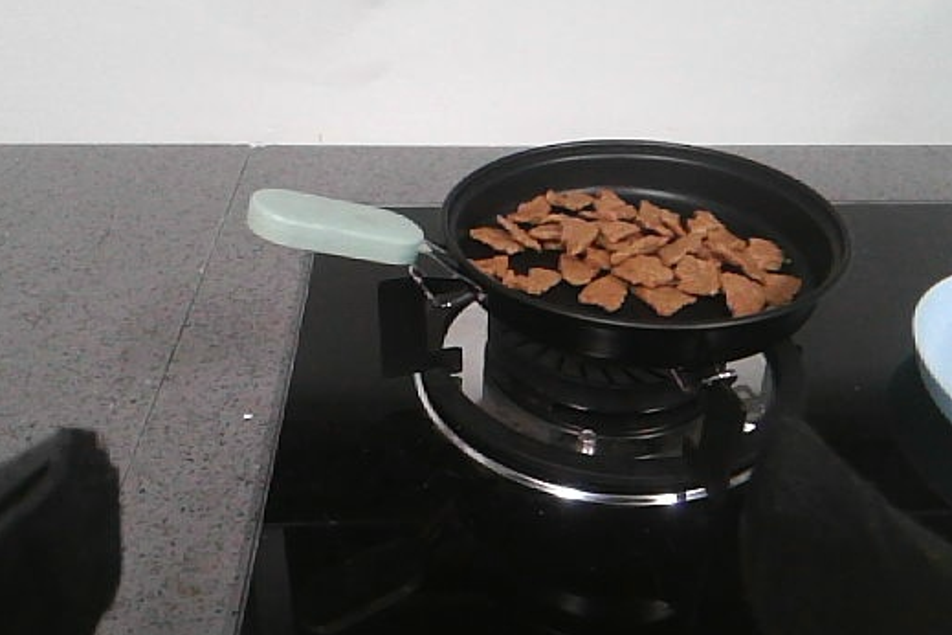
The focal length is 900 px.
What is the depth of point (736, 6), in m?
0.608
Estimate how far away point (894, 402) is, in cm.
40.9
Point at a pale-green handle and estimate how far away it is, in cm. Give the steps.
Position in the image: (294, 219)
Edge pixels: (248, 211), (423, 243)
Size in pixels = sqrt((423 - 248)**2 + (243 - 211)**2) = 178 px
Actual size ~ 6.4 cm
Depth = focal length * actual size / size in pixels = 900 * 6.4 / 178 = 32.4 cm
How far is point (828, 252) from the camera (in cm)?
36.2
